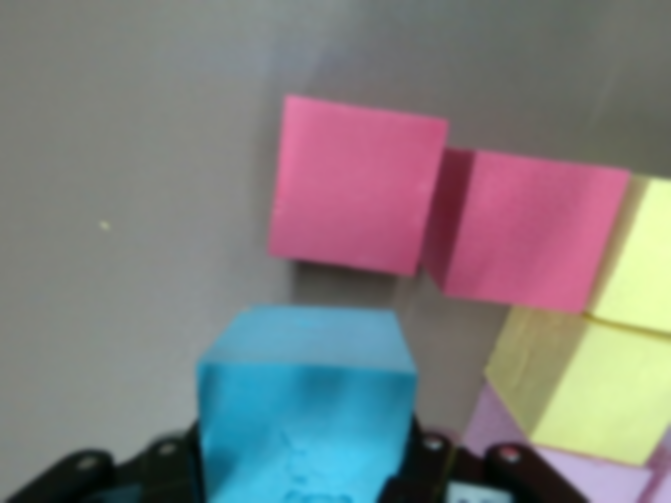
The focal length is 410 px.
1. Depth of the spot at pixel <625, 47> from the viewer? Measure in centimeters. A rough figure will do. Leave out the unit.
19
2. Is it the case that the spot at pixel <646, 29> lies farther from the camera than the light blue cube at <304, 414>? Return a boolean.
True
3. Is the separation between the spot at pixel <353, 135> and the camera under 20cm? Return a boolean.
True
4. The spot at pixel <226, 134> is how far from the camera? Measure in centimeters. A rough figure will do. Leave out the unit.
20
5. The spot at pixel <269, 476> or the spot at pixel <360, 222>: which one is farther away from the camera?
spot at pixel <360, 222>
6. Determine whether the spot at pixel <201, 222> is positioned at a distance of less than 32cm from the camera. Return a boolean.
True
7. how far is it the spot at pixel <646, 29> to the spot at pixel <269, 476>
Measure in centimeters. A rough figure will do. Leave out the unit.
25
